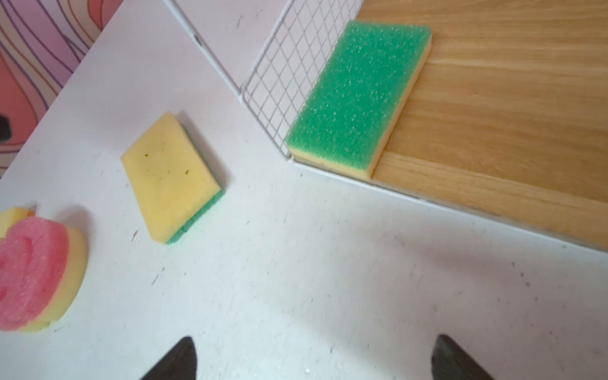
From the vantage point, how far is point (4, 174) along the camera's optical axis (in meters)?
0.433

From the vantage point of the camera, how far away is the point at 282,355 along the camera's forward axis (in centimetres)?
18.8

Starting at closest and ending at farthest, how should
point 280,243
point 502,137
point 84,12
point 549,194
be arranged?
point 549,194, point 502,137, point 280,243, point 84,12

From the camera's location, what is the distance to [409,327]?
166mm

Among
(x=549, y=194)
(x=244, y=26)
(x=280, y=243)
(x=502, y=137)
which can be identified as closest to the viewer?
(x=549, y=194)

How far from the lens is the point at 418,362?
0.158 meters

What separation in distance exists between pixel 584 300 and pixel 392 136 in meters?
0.138

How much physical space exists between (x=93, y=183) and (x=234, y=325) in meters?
0.260

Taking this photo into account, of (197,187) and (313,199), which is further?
(197,187)

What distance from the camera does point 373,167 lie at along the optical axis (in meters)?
0.194

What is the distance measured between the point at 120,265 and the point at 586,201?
0.359 meters

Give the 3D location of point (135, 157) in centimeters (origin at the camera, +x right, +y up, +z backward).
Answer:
(-17.4, 3.1, -29.5)

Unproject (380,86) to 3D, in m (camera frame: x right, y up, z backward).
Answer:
(0.056, 0.070, -0.201)

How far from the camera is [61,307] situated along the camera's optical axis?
0.903 ft

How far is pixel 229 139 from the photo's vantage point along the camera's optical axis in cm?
28.4

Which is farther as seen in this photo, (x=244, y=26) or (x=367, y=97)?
(x=244, y=26)

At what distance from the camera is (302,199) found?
227 mm

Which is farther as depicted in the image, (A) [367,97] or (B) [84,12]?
(B) [84,12]

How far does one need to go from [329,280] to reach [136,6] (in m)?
0.542

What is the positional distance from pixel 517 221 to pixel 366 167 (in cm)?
9.2

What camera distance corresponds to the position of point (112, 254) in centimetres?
28.5

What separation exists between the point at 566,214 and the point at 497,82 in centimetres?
9.2

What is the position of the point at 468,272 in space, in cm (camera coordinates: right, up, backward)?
(10.0, -4.7, -16.5)
